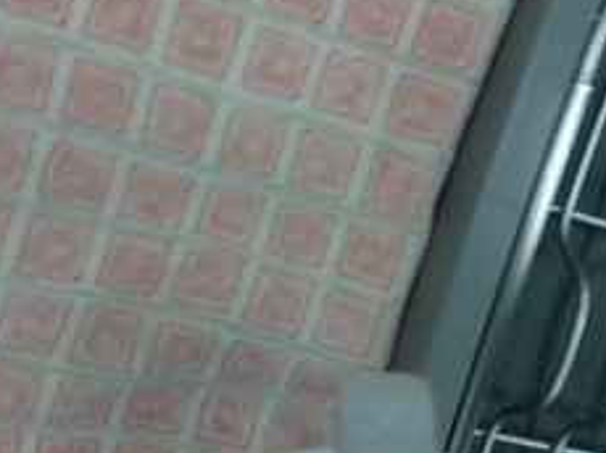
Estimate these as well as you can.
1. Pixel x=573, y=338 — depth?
Around 28.4 centimeters.
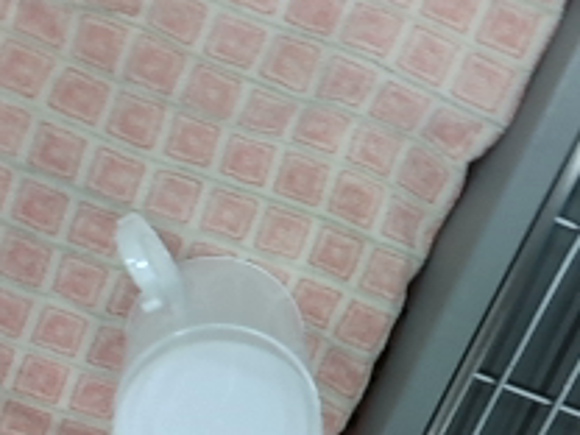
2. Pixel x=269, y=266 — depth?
Around 33.6 centimeters.
